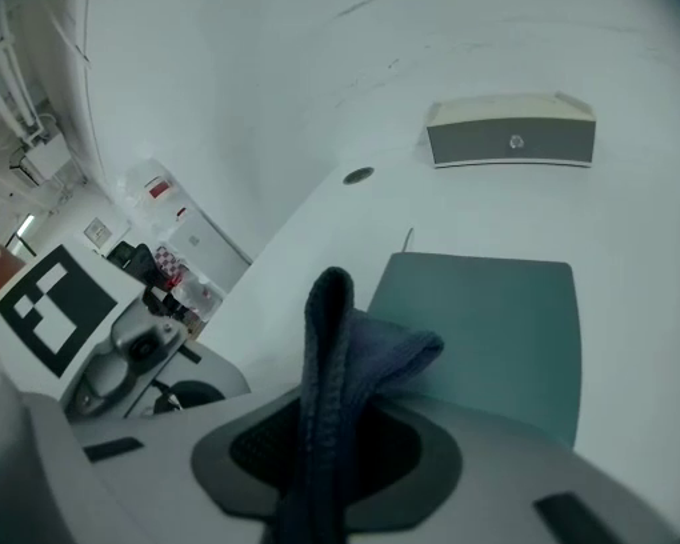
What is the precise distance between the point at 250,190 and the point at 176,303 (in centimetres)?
147.8

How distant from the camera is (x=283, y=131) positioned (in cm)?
45.6

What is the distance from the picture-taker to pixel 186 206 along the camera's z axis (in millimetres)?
921

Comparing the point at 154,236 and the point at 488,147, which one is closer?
the point at 488,147

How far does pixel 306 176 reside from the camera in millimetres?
552

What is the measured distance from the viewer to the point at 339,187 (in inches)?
14.83

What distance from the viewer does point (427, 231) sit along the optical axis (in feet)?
0.661

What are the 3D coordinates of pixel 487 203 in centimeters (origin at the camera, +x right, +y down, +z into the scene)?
(15.9, -7.6, 18.8)

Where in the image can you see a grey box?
(510, 131)

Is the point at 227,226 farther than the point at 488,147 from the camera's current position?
Yes

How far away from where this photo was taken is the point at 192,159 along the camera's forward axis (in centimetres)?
66.6

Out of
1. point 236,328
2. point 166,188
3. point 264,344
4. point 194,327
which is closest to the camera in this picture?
point 264,344

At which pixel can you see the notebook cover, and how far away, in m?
(490, 324), 0.103 m

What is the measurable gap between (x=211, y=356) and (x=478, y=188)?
1.030ft

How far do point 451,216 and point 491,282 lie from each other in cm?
10.4

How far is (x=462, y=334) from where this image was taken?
10.8cm

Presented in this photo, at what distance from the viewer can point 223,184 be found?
2.392ft

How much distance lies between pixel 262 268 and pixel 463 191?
298 mm

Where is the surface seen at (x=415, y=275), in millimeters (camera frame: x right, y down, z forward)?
(59, 2, 153)
